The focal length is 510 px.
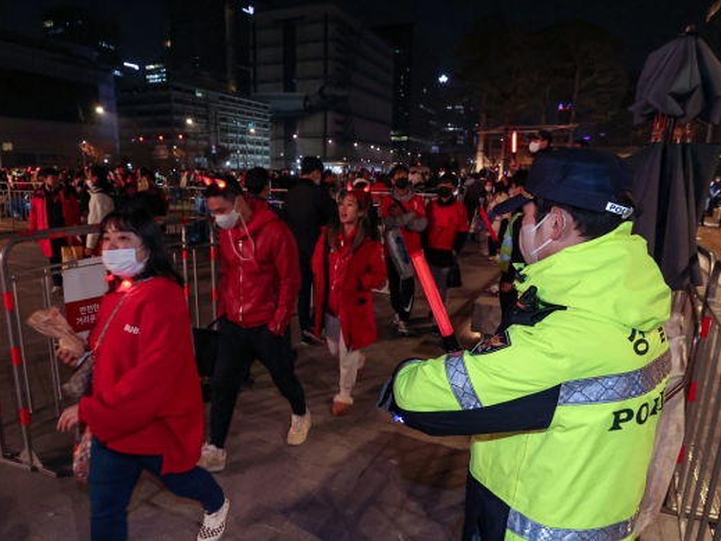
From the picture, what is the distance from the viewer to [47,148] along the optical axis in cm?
6324

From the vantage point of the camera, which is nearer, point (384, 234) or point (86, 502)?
point (86, 502)

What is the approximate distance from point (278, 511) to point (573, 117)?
37.3 metres

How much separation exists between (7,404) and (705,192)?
19.8ft

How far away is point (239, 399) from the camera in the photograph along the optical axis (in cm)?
486

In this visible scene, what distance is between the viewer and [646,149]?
3.78 metres

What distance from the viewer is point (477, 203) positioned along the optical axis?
44.8 ft

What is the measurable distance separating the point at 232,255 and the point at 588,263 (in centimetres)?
277

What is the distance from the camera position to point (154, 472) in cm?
245

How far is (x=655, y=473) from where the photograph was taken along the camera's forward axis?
3.02 meters

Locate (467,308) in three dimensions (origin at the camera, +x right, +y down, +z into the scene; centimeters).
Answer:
(171, 61, 848)

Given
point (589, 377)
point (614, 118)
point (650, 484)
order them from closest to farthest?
point (589, 377) → point (650, 484) → point (614, 118)

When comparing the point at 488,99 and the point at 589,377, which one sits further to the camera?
the point at 488,99

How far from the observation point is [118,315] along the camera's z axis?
7.58ft

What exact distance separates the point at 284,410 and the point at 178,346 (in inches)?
98.3

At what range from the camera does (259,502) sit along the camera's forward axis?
3.36 m

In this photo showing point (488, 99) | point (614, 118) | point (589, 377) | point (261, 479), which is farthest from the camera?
point (614, 118)

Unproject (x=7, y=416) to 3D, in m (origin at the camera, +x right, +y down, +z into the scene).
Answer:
(-3.17, 1.31, 4.30)

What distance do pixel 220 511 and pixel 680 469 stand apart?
2981 millimetres

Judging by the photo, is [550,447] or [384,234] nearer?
[550,447]

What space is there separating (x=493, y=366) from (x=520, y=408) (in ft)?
0.43

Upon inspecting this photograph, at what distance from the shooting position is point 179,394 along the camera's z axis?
2454 mm

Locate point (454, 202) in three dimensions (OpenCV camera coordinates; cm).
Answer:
(123, -90, 695)
